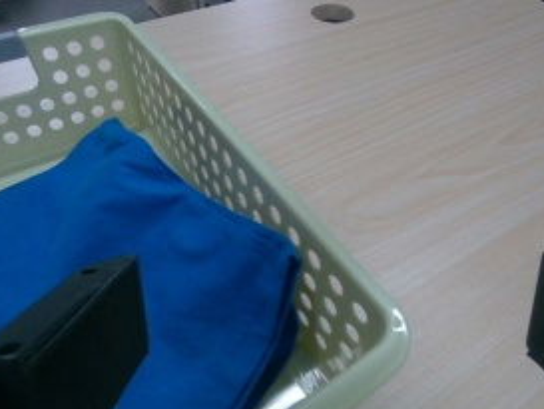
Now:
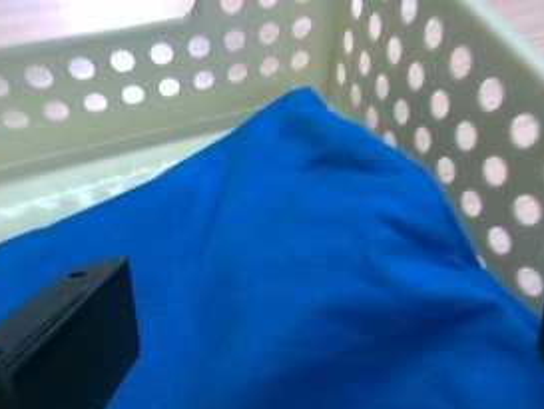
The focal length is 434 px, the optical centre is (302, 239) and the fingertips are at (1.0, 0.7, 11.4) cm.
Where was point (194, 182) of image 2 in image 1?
[50, 178]
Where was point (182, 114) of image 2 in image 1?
[48, 147]
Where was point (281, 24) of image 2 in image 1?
[97, 86]
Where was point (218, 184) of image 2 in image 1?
[65, 180]
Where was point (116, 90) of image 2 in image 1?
out of view
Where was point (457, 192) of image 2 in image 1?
[199, 168]
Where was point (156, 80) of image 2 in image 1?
[24, 127]
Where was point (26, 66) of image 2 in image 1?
out of view
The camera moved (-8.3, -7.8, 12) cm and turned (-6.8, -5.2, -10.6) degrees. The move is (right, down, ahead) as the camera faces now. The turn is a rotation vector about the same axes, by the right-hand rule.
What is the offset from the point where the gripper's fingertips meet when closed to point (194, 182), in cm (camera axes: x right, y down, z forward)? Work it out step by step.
In image 1: (50, 178)
Lens distortion: small
With the camera's turn undone = (50, 178) rotated by (6.8, 5.2, 10.6) degrees = (113, 87)
Parallax in y = 87 - 182 = -95 px
Pixels from centre = 87 - 239 = -152 px
Depth = (focal length * move down - pixels from centre * move ahead) / parallax = (434 * (-7.8) - (-152) * 12) / (-95) = (-3385.2 - (-1824)) / (-95) = -1561.2 / (-95) = 16.4 cm
Right of the camera = (x - centre x) * depth / focal length = (194 - 302) * 16.4 / 434 = -4.1 cm
Down from the camera = (y - centre y) * depth / focal length = (182 - 239) * 16.4 / 434 = -2.2 cm
From the fingertips = (right, down, depth) - fingertips = (-4.1, -2.2, 16.4) - (1.0, 0.7, 11.4) = (-5.1, -2.9, 5.0) cm
Between the fingers? no
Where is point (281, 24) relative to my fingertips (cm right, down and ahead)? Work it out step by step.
In image 1: (97, 86)
Lens distortion: small
With the camera's turn undone = (97, 86) rotated by (6.8, 5.2, 10.6) degrees = (170, -1)
Parallax in x = 170 - 281 = -111 px
Pixels from centre = 170 - 302 = -132 px
Depth = (focal length * move right - pixels from centre * move ahead) / parallax = (434 * (-8.3) - (-132) * 12) / (-111) = (-3602.2 - (-1584)) / (-111) = -2018.2 / (-111) = 18.2 cm
Right of the camera = (x - centre x) * depth / focal length = (281 - 302) * 18.2 / 434 = -0.9 cm
Down from the camera = (y - centre y) * depth / focal length = (24 - 239) * 18.2 / 434 = -9.0 cm
From the fingertips = (right, down, depth) - fingertips = (-0.9, -9.0, 18.2) - (1.0, 0.7, 11.4) = (-1.9, -9.7, 6.8) cm
Between the fingers? no
